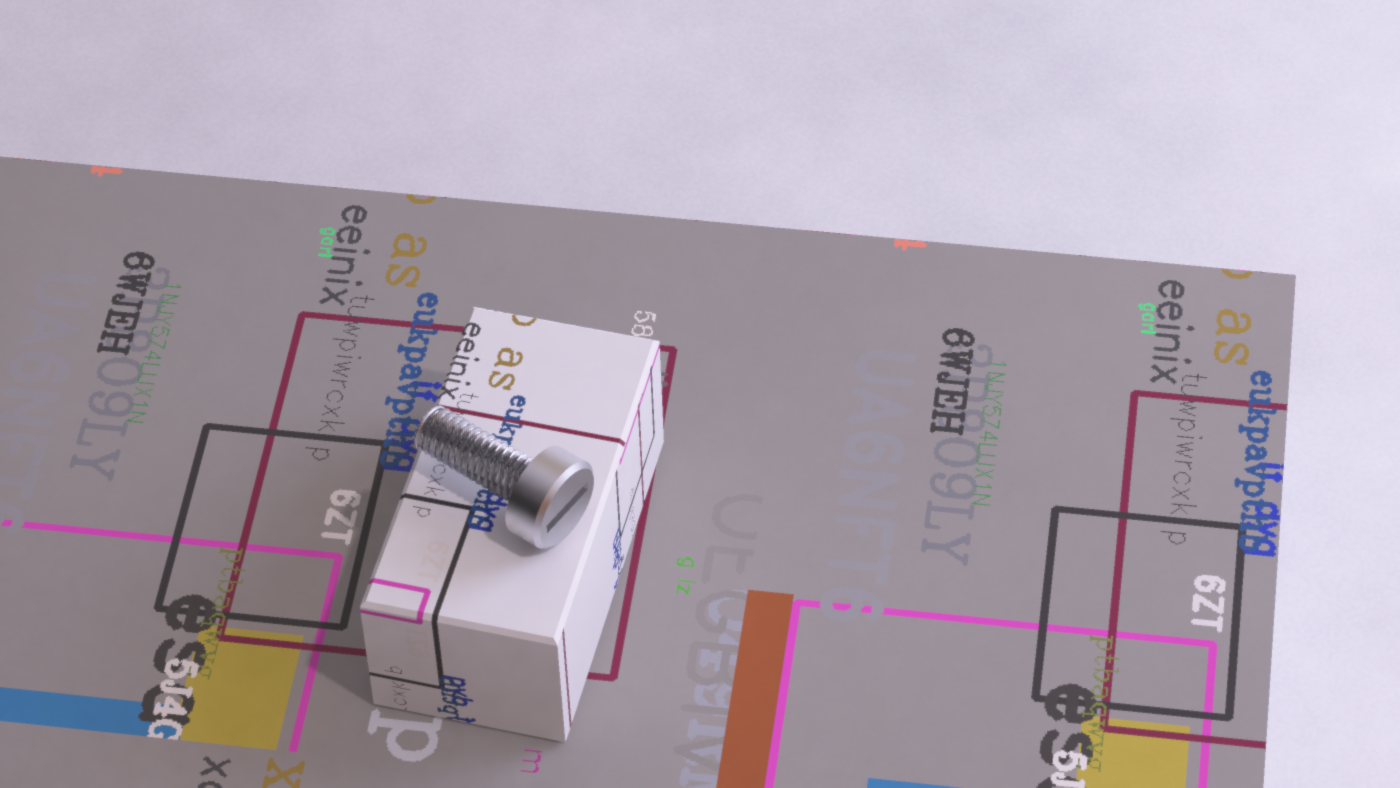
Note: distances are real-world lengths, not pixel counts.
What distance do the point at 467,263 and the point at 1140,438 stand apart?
0.395 ft

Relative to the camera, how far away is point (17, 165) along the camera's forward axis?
730mm

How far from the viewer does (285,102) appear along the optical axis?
30.73 inches

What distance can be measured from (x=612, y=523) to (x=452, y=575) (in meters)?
0.031

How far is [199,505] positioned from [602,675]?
0.076m

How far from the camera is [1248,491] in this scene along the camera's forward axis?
2.229ft

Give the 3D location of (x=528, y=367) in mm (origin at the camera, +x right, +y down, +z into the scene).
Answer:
(-28, -4, 663)

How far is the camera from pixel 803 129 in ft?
2.538

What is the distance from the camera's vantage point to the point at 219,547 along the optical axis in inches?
26.63

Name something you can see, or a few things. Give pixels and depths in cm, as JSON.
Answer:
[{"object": "bolt", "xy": [514, 477], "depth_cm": 63.6}]

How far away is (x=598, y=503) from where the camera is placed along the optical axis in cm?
64.5

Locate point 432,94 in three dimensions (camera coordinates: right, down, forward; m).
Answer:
(-0.051, -0.057, 0.781)

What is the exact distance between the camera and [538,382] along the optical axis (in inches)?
26.02

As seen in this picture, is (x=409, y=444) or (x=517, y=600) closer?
(x=517, y=600)

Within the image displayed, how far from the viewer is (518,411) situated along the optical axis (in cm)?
65.7

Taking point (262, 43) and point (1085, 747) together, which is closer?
point (1085, 747)

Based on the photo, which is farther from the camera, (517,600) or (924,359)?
(924,359)

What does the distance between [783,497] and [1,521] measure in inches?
5.08
